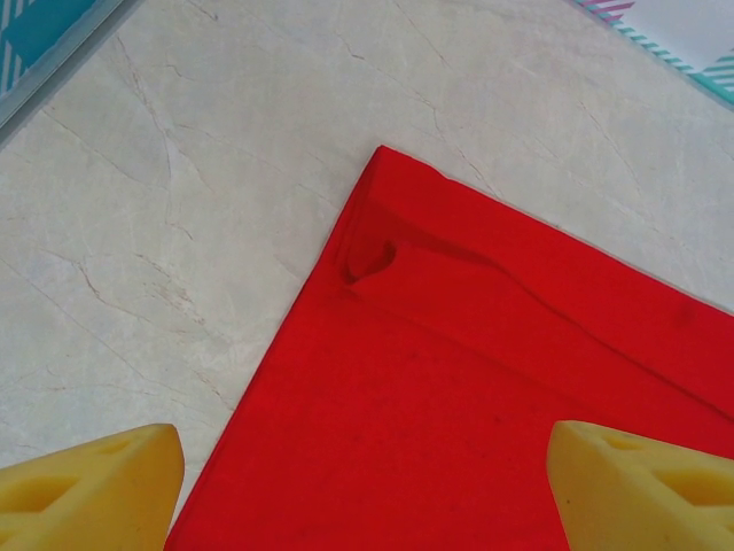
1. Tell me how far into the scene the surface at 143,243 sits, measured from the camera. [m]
roughly 0.253 m
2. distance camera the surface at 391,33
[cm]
roughly 32.2 cm
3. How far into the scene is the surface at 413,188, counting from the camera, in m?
roughly 0.294 m
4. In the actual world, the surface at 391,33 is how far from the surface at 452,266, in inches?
roughly 6.9 in
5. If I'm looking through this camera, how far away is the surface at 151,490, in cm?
roughly 8.1 cm
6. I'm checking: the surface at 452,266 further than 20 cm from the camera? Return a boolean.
true
